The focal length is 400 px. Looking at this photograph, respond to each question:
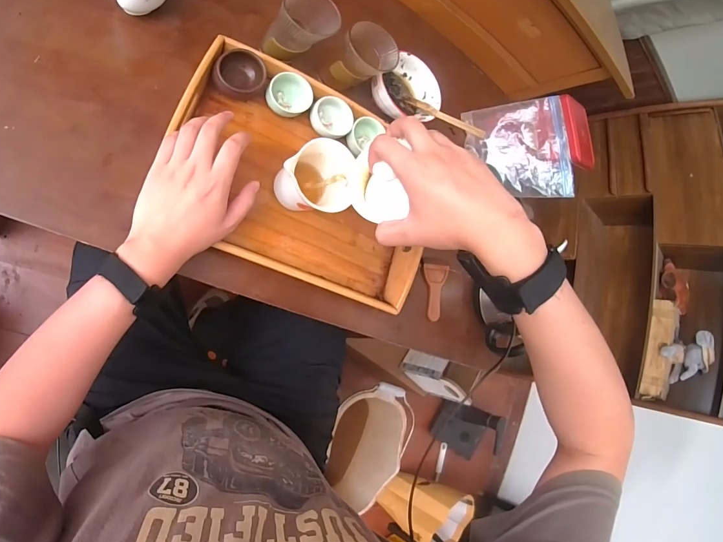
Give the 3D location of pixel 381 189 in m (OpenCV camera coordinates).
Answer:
(0.021, -0.080, 0.389)

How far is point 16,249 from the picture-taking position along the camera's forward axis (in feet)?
2.43

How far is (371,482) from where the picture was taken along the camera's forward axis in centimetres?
108.7

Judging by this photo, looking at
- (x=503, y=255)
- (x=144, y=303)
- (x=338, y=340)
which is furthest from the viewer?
(x=338, y=340)

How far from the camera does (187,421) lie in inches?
13.96

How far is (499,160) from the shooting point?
0.67 meters

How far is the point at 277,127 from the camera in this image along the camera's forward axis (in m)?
0.47

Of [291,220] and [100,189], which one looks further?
[291,220]

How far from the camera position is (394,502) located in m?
1.33

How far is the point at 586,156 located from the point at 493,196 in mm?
450

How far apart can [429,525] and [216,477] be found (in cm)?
122.9

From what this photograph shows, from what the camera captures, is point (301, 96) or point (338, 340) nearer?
point (301, 96)

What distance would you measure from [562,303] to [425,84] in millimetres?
434

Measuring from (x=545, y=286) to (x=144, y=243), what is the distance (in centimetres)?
34.0

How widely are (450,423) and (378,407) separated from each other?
0.62 m

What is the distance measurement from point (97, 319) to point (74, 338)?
0.03 m

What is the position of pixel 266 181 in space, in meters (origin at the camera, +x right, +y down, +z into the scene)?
(-0.112, -0.109, 0.466)

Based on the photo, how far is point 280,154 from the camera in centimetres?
47.1

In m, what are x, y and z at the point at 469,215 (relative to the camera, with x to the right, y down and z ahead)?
(0.083, -0.043, 0.297)

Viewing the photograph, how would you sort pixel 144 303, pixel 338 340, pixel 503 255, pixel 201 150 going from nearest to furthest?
pixel 503 255
pixel 201 150
pixel 144 303
pixel 338 340

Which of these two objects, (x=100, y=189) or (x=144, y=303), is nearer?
(x=100, y=189)

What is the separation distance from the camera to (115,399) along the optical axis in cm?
40.9

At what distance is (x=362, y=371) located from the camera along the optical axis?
4.631ft
